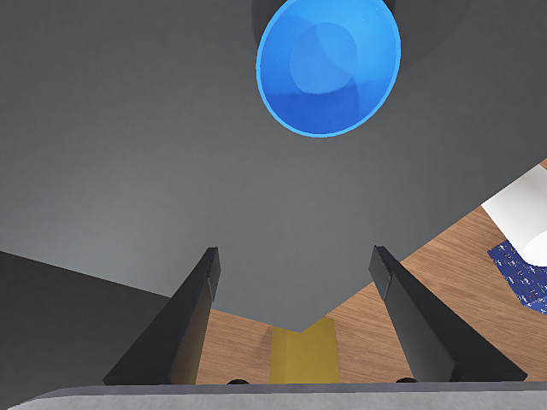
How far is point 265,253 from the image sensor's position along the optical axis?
1.328 ft

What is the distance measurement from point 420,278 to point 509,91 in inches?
56.43

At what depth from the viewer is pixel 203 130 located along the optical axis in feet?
0.896

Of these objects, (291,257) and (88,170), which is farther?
(291,257)

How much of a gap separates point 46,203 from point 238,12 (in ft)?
1.192

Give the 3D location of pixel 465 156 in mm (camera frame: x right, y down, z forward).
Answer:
(200, -50, 272)

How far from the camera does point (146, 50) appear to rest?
0.227 meters

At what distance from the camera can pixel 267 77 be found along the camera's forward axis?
213 millimetres

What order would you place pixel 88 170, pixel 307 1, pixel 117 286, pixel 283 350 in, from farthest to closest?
pixel 283 350 → pixel 117 286 → pixel 88 170 → pixel 307 1

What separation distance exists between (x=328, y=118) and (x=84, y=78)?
23.2 centimetres

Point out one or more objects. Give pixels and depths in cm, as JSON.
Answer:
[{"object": "bowl", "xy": [327, 64], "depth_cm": 22.0}]

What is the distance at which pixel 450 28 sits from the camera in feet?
0.660

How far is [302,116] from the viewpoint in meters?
0.237

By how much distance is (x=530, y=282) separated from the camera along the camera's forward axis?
1051mm

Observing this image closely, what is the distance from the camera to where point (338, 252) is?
0.391 metres

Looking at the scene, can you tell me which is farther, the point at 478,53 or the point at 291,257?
the point at 291,257

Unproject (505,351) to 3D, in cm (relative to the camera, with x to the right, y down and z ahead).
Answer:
(175.7, 111.0, 197.8)

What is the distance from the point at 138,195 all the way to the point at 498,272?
171.3 centimetres
